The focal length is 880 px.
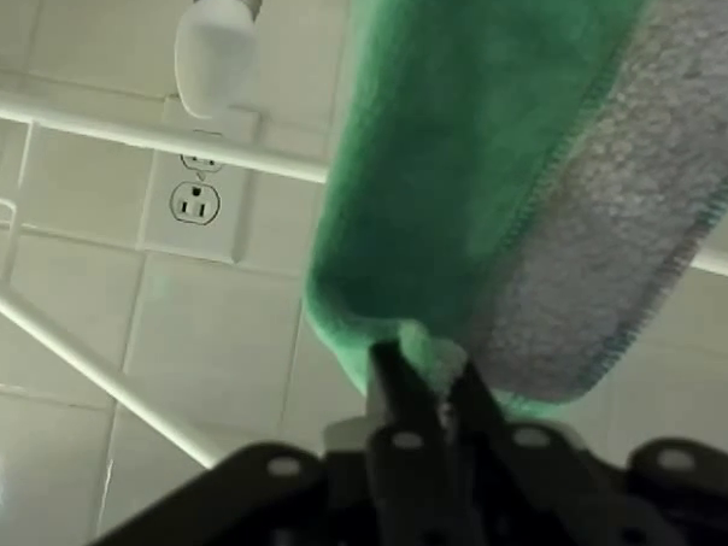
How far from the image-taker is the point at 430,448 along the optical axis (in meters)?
0.126

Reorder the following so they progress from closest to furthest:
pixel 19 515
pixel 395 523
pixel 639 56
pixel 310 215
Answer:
pixel 395 523
pixel 639 56
pixel 19 515
pixel 310 215

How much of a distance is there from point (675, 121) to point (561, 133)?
0.017 m

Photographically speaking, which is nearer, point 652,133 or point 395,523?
point 395,523

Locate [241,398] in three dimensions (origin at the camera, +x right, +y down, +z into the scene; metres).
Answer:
(-0.081, 0.083, 0.577)

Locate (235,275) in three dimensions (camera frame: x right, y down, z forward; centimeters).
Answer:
(-8.8, 0.2, 59.3)

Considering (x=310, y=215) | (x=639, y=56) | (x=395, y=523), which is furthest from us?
(x=310, y=215)

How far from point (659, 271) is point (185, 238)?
466 mm

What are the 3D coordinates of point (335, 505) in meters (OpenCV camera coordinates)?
(-0.004, 0.032, 0.121)

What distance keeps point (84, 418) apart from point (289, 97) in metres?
0.264

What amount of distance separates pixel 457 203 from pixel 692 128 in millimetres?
40

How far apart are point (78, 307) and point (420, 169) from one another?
1.500 ft

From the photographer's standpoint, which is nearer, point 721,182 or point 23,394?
point 721,182

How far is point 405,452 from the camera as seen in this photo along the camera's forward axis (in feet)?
0.408

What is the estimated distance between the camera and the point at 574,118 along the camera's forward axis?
0.153m

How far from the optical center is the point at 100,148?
0.596 metres

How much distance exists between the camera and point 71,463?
54.9cm

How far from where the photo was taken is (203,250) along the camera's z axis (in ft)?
1.943

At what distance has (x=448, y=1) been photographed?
0.150 m

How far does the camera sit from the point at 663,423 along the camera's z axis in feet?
2.063

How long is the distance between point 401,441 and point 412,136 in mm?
58

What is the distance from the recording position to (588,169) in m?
0.154
